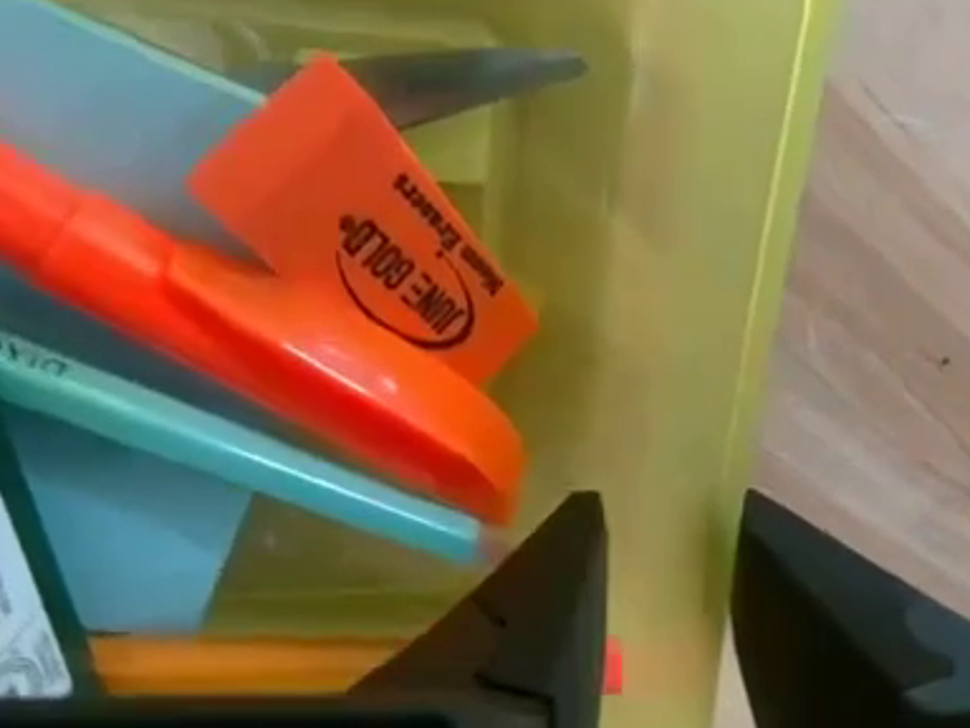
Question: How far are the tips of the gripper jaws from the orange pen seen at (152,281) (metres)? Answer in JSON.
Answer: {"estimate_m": 0.07}

